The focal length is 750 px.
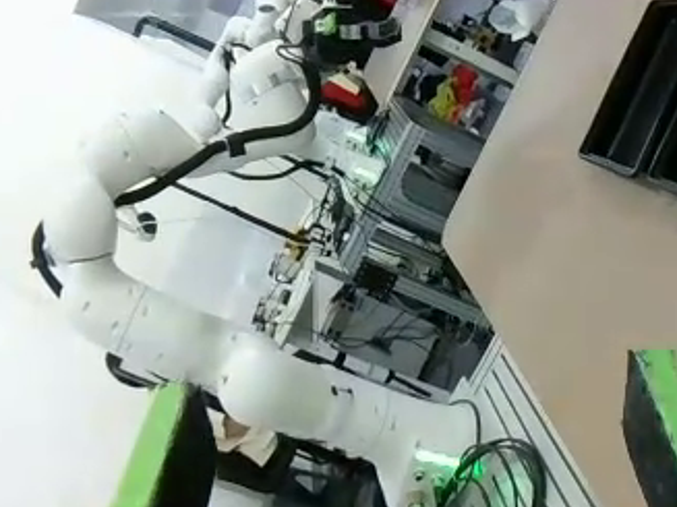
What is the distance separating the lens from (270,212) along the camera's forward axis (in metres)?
3.310

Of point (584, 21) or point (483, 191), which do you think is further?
point (483, 191)

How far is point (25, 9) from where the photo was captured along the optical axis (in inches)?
152.70

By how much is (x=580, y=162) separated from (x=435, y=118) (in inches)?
85.64

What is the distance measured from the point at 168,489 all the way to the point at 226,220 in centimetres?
276.9

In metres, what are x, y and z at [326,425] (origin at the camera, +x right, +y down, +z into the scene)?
(-0.021, 0.235, 1.013)

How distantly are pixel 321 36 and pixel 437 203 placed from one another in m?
1.856

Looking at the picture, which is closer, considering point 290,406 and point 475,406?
point 290,406

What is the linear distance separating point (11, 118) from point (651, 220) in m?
4.147

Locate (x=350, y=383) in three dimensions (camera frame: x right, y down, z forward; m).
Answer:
(0.015, 0.184, 1.054)

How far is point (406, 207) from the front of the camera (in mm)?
2803

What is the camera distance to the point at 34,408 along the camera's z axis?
3545mm

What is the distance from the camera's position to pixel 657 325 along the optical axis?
54.8 cm

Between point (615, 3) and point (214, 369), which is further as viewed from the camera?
point (214, 369)

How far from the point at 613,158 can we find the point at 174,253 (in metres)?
2.383

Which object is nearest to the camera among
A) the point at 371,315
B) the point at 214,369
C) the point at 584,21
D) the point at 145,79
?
the point at 584,21

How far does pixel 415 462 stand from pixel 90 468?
2.792 m

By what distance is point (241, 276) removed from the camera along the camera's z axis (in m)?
2.835

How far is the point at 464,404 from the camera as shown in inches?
45.16

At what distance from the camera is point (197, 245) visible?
109.70 inches

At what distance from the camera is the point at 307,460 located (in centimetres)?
361.8

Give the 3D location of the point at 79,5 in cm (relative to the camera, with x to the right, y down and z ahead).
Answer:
(-153.1, -138.5, 401.5)

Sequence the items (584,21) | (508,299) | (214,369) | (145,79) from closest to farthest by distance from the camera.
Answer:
(508,299) → (584,21) → (214,369) → (145,79)
